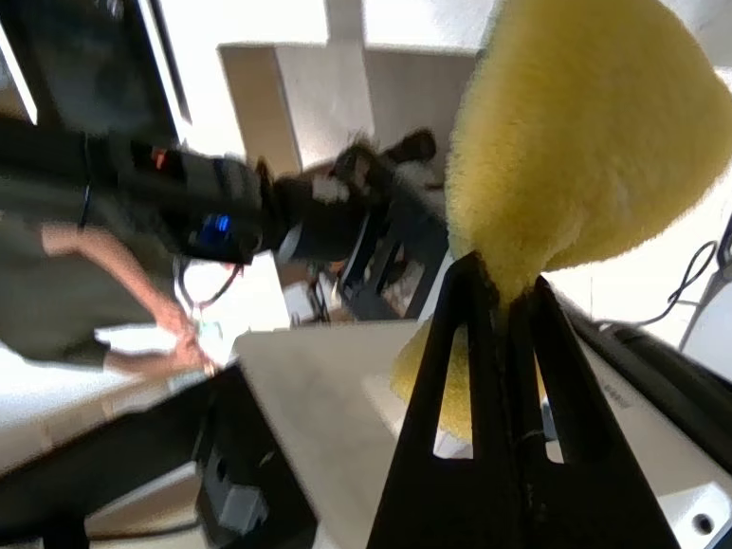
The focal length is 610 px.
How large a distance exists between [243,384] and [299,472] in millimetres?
56

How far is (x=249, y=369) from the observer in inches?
10.65

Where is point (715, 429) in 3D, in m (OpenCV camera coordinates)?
(0.225, 0.100, 0.366)

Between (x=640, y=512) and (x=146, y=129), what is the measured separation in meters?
1.447

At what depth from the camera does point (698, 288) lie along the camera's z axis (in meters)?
1.042

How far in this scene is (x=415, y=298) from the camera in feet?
1.830

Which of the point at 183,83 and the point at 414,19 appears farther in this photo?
the point at 183,83

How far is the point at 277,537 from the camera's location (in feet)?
0.698

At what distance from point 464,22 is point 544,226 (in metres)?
0.314

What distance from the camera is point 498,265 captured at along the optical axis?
0.373 feet

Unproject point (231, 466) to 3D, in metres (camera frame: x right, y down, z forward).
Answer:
(-0.051, 0.074, 0.238)

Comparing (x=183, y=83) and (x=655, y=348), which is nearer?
(x=655, y=348)

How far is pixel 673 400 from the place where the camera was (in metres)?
0.390

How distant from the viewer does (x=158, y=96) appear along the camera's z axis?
1.360 meters

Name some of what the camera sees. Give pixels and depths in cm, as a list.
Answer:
- sponge (587, 119): 10.9 cm

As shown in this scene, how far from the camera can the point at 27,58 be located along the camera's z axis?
1214 mm

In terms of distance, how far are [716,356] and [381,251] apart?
73.9cm

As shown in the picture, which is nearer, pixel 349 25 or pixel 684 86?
pixel 684 86
